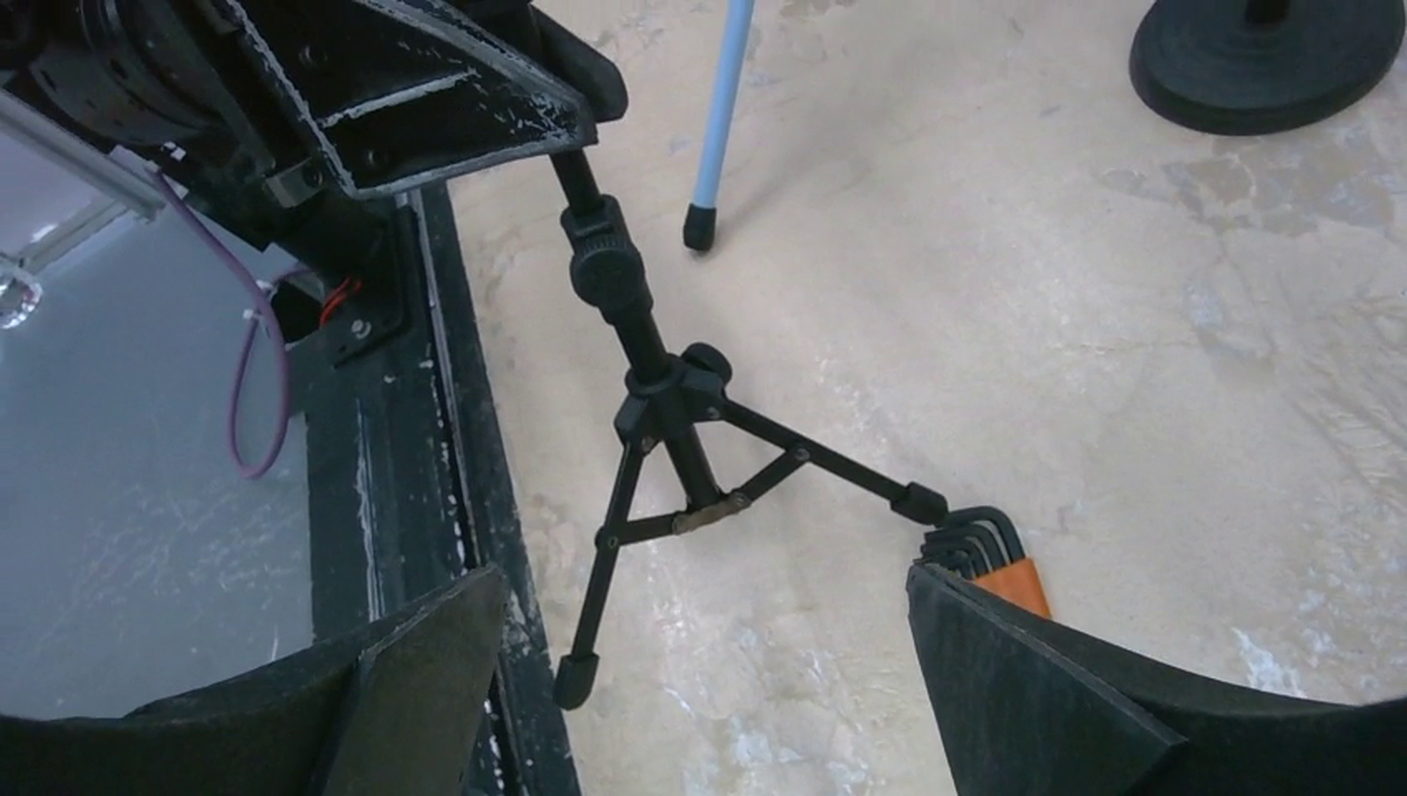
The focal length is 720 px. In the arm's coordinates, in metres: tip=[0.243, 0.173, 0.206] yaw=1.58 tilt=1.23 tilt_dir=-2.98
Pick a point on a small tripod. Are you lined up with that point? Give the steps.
Small tripod: pixel (676, 385)
Spot straight below the gripper: (881, 680)
Error right in the picture: about -0.038 m
Error up in the picture: about 0.085 m
Picture right, in the arm's axes = (cos(yaw), sin(yaw)) = (cos(1.58), sin(1.58)) = (-0.009, 1.000)
Picture up, in the arm's axes = (-sin(yaw), cos(yaw)) = (-1.000, -0.009)
Move = error right * picture right + error up * picture up = -0.038 * (-0.009, 1.000) + 0.085 * (-1.000, -0.009) = (-0.085, -0.039) m
Target = tip + move = (0.243, 0.173) + (-0.085, -0.039) = (0.158, 0.134) m
Length of the move = sqrt((-0.085)^2 + (-0.039)^2) = 0.094 m
Lined up (within 0.02 m)? 0.094 >= 0.02, so no
